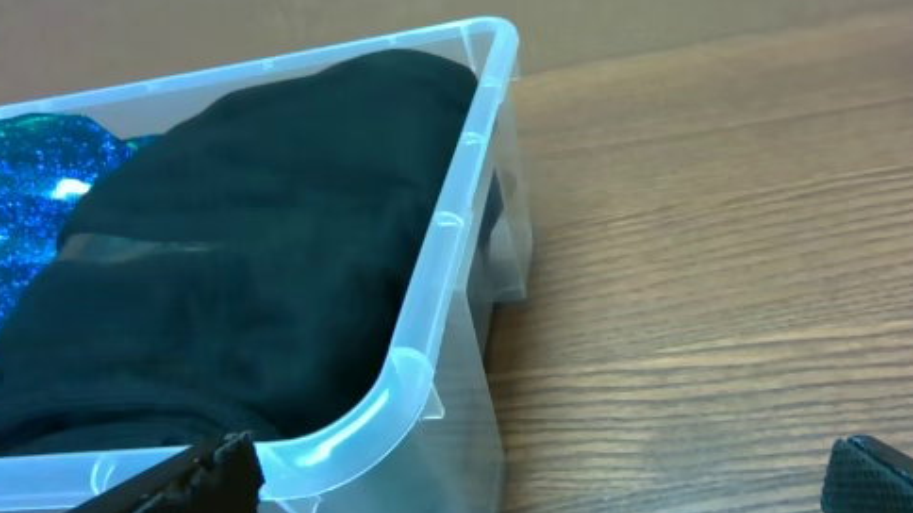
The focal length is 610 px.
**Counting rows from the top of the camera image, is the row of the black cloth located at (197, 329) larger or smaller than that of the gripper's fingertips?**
The row number is smaller for the black cloth located at (197, 329).

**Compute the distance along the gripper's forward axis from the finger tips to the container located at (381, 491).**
About 52mm.

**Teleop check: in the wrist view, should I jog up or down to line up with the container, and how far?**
Offset is 60mm down.

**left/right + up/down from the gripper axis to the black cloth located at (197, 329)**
In the tool frame, pointing the fingers straight at the black cloth located at (197, 329) calls for a shift of 112mm to the left and 36mm down.

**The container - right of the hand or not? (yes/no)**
No.

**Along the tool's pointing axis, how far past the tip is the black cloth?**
About 95mm.

